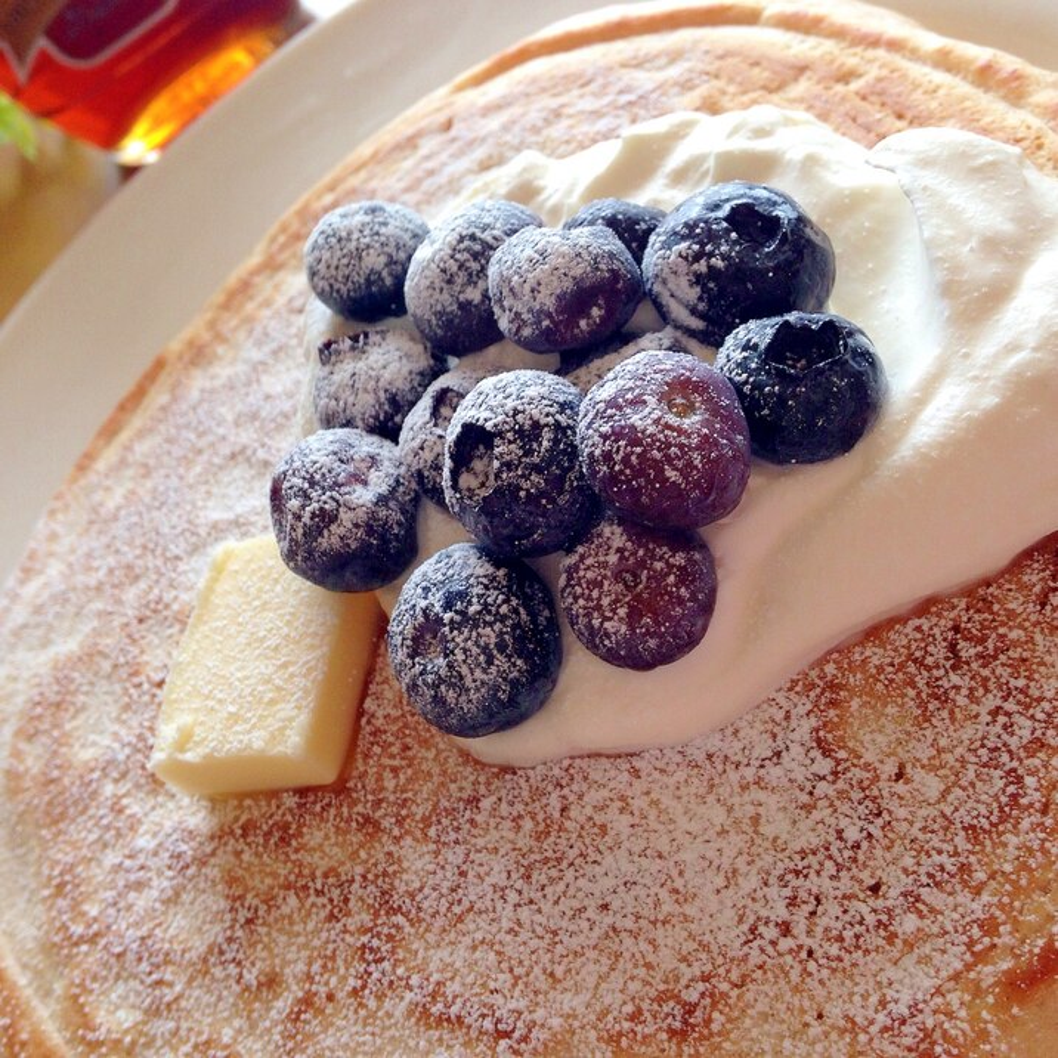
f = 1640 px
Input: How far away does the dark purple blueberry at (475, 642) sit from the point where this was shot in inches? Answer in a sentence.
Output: The photo places the dark purple blueberry at (475, 642) at a depth of 5.3 inches.
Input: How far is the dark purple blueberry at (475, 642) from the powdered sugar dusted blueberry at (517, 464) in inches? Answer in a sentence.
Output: A string stretched from the dark purple blueberry at (475, 642) to the powdered sugar dusted blueberry at (517, 464) would measure 0.6 inches.
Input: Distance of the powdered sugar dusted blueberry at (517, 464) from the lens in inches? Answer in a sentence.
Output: From where the picture was taken, the powdered sugar dusted blueberry at (517, 464) is about 5.1 inches away.
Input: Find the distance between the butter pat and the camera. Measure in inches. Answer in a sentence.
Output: The estimated depth of the butter pat from the camera is 6.0 inches.
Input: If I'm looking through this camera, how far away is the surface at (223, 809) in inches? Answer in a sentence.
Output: Seen from the camera, the surface at (223, 809) lies at a depth of 6.4 inches.
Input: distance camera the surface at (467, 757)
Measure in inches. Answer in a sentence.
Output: The distance between the lens and the surface at (467, 757) is 6.0 inches.
